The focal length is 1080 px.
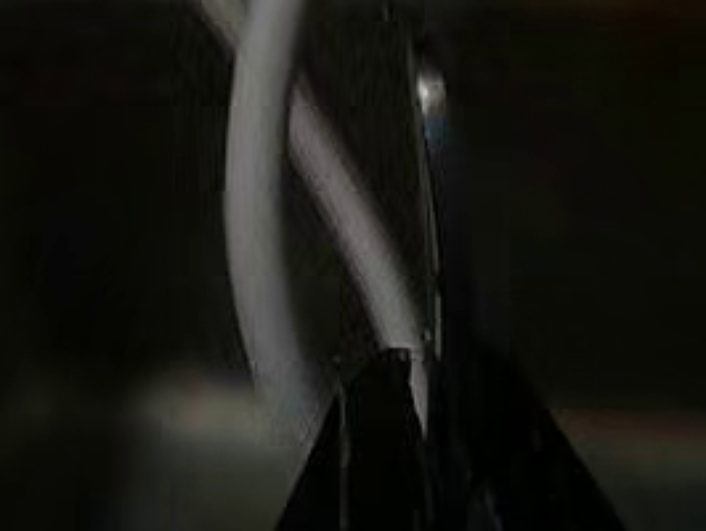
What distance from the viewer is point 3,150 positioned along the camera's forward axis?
13.06 inches

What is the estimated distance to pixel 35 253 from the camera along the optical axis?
35.9 centimetres

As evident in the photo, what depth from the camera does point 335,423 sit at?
9.2 centimetres

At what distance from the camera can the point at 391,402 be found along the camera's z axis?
9.3cm

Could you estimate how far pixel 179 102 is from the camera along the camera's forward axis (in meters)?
0.320

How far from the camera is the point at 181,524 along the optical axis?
387 millimetres

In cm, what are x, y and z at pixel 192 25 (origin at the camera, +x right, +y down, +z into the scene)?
(-4.7, -7.0, 31.0)

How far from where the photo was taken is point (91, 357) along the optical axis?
1.295 ft

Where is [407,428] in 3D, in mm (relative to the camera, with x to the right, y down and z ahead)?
(4, 13, 89)

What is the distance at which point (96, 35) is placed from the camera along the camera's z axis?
0.313 metres

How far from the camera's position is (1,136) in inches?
12.94

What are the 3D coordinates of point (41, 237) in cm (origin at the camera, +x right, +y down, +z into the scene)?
(-10.3, -0.9, 35.4)
